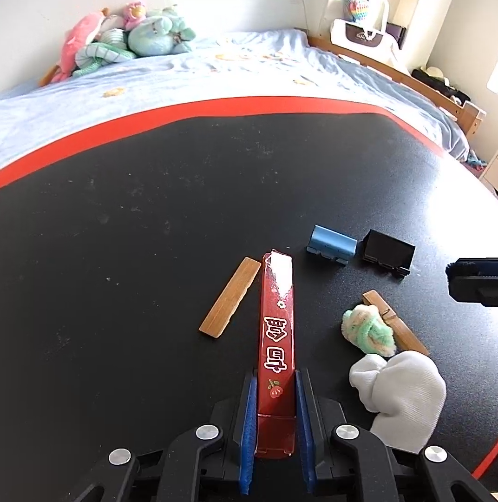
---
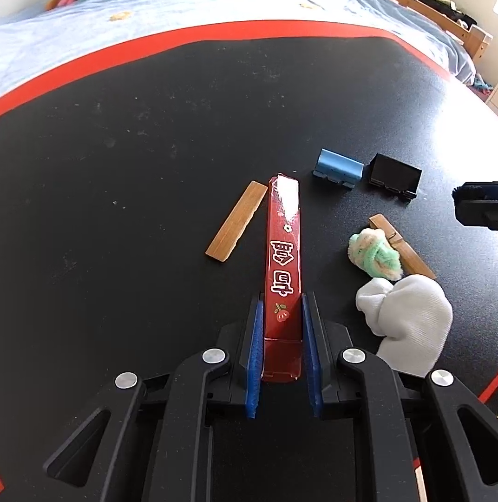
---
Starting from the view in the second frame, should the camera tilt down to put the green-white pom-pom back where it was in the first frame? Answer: no
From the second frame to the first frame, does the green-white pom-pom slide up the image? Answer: no
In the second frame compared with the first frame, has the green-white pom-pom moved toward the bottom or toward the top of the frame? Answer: toward the top
